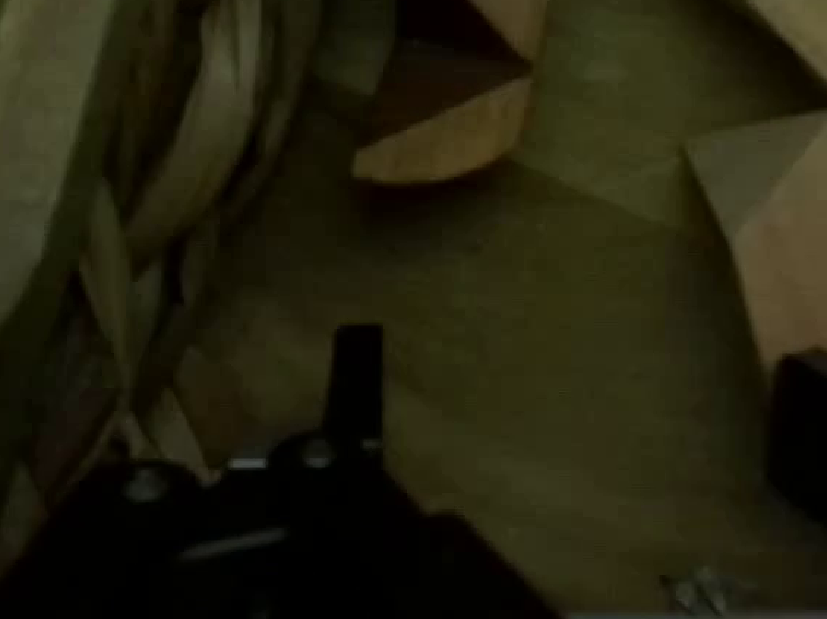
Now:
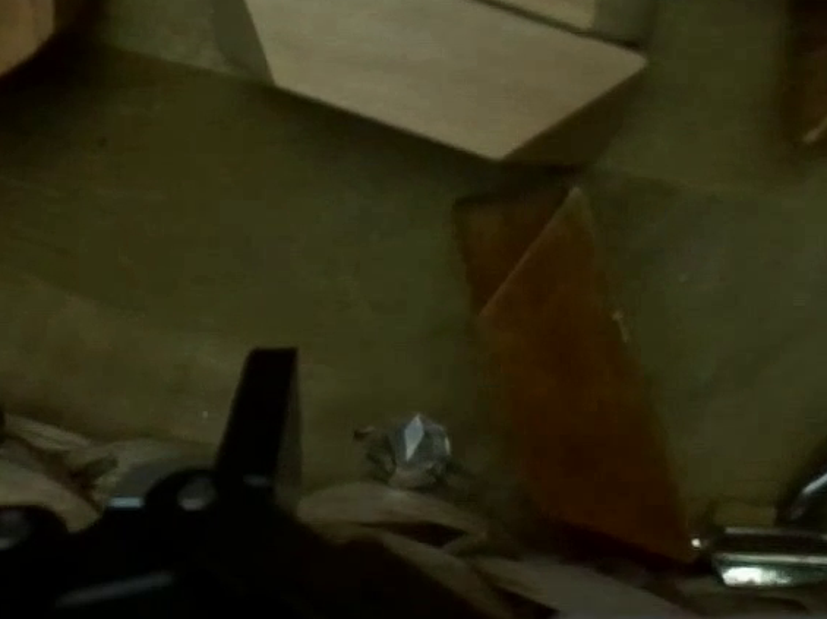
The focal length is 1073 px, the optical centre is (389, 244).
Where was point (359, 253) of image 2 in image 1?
[708, 400]
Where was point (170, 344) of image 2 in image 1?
[490, 456]
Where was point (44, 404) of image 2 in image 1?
hidden
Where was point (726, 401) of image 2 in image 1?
out of view
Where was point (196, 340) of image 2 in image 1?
[519, 456]
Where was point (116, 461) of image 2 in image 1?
hidden
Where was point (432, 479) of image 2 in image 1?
out of view
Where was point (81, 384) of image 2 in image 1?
hidden
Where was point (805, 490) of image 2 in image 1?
out of view
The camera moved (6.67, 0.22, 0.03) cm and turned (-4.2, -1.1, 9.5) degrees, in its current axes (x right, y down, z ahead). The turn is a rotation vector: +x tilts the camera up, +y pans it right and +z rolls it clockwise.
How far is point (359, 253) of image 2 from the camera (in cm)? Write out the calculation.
Match in image 1: (708, 400)
Lens distortion: small
Without the rotation = (708, 400) rotated by (4.2, 1.1, -9.5) degrees = (743, 265)
Disparity in x = 743 − 359 = 384 px
Pixels from centre = 743 − 389 = 354 px
Depth = (focal length × move right − pixels from centre × move ahead) / disparity = (1073 × 6.67 − 354 × 0.03) / 384 = (7156.91 − 10.62) / 384 = 7146.29 / 384 = 18.6 cm
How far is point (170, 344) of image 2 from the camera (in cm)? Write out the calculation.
Match in image 1: (490, 456)
Lens distortion: small
Without the rotation = (490, 456) rotated by (4.2, 1.1, -9.5) degrees = (536, 355)
Disparity in x = 536 − 170 = 366 px
Pixels from centre = 536 − 389 = 147 px
Depth = (focal length × move right − pixels from centre × move ahead) / disparity = (1073 × 6.67 − 147 × 0.03) / 366 = (7156.91 − 4.41) / 366 = 7152.5 / 366 = 19.5 cm
